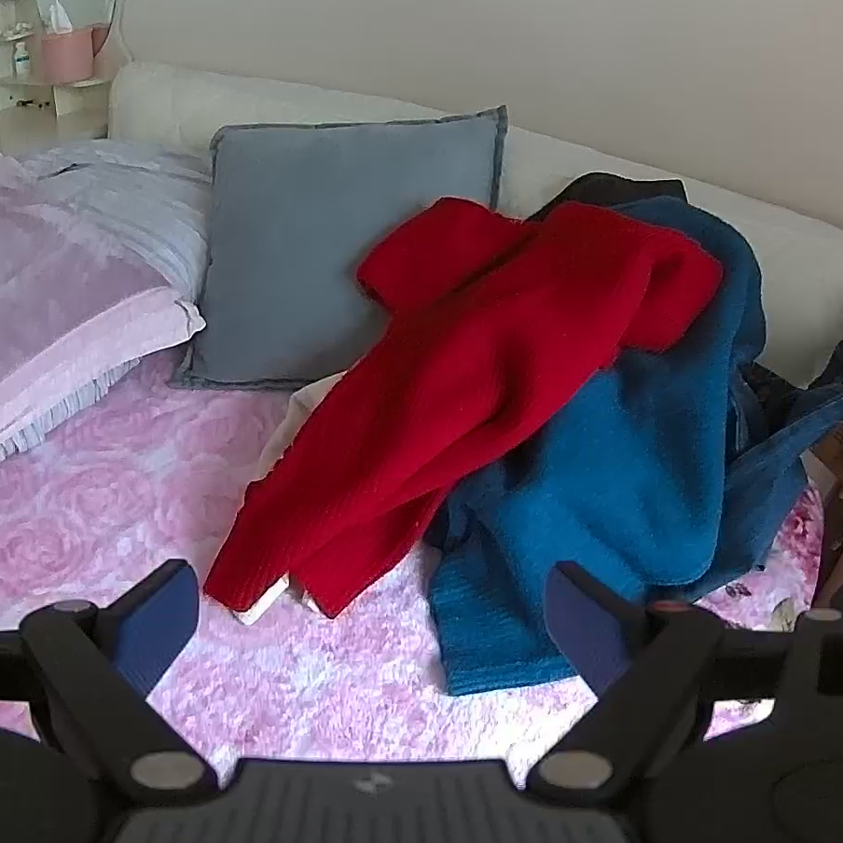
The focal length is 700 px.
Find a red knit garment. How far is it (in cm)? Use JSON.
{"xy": [507, 313], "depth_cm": 67.8}
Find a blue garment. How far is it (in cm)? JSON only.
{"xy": [668, 474], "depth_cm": 62.1}
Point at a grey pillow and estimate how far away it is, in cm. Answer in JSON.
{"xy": [300, 204], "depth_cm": 90.8}
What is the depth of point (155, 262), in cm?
93.2
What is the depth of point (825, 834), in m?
0.045
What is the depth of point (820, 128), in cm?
82.6
